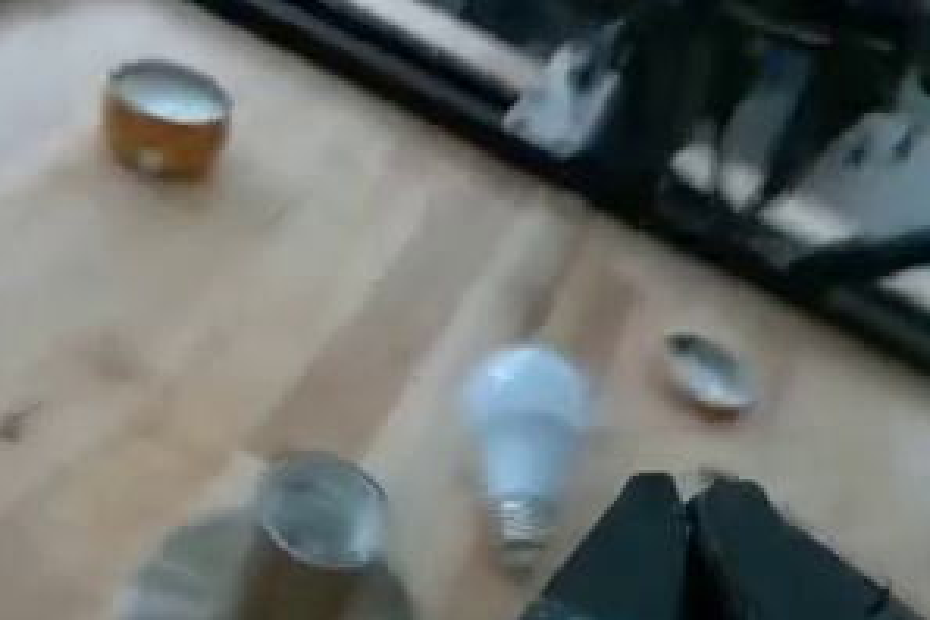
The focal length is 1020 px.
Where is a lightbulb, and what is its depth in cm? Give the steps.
Location: (530, 399)
Opposite edges: (514, 350), (556, 517)
Span in pixels = sqrt((556 - 514)^2 + (517 - 350)^2) = 172 px
Physical span ≈ 7.4 cm
Depth = focal length * physical span / span in pixels = 1020 * 7.4 / 172 = 43.9 cm
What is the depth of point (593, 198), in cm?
67.7
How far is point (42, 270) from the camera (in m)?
0.431
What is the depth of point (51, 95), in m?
0.524
